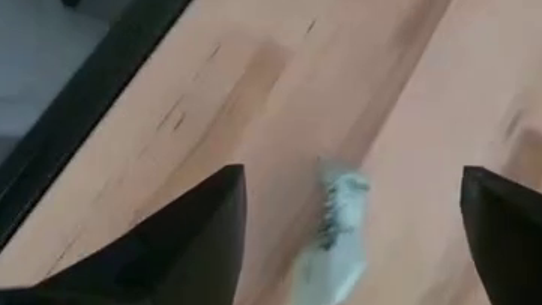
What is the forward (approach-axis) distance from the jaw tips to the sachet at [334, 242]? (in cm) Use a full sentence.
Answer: Counting only the direction the gripper points, the sachet at [334, 242] is ahead of the jaw tips by 2.5 cm.
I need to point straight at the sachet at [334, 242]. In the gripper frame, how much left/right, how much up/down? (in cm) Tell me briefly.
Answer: Move the gripper 0.5 cm left and 3.5 cm down.
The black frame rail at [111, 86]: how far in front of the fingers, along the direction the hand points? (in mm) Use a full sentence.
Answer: Looking down the gripper's axis, the fingertips are behind the black frame rail at [111, 86] by 84 mm.
